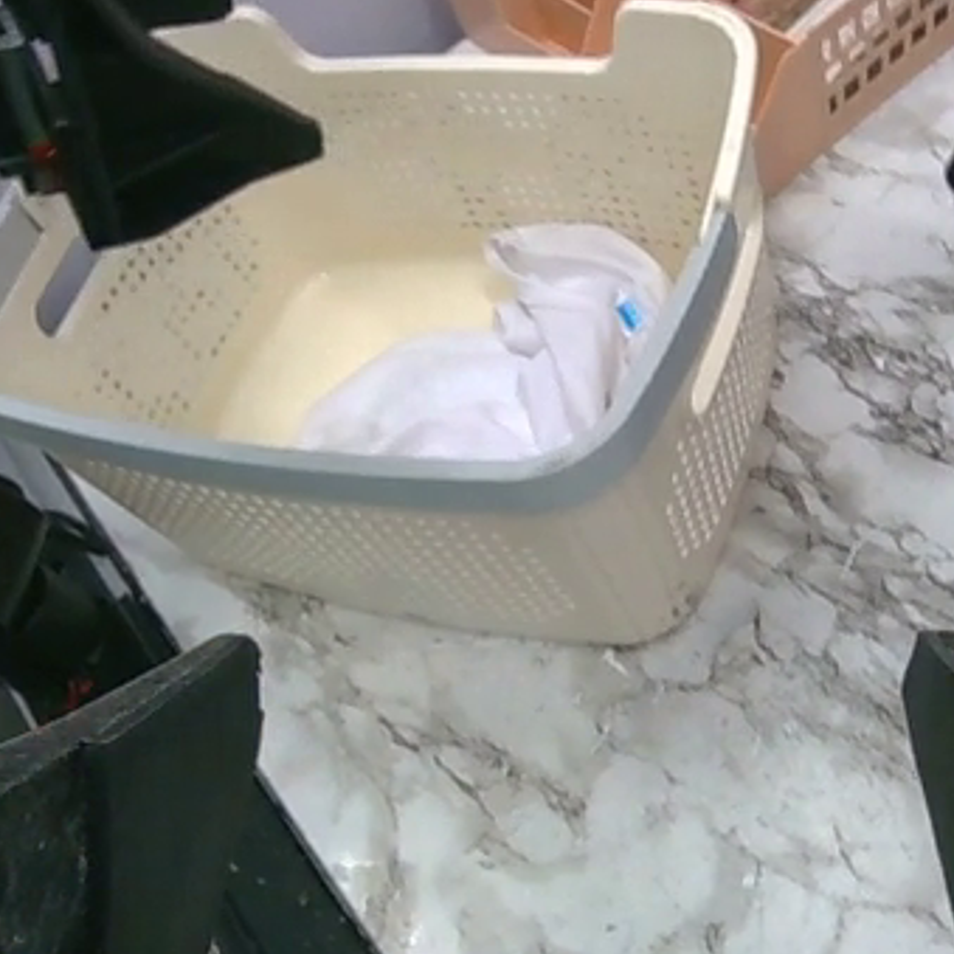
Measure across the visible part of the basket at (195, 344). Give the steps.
True size ≈ 29.6 cm
Edges: (347, 63), (347, 606)
Size in pixels = 606 - 63 = 543 px
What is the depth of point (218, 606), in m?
0.646
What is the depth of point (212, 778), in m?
0.128
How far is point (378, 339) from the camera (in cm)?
71.1
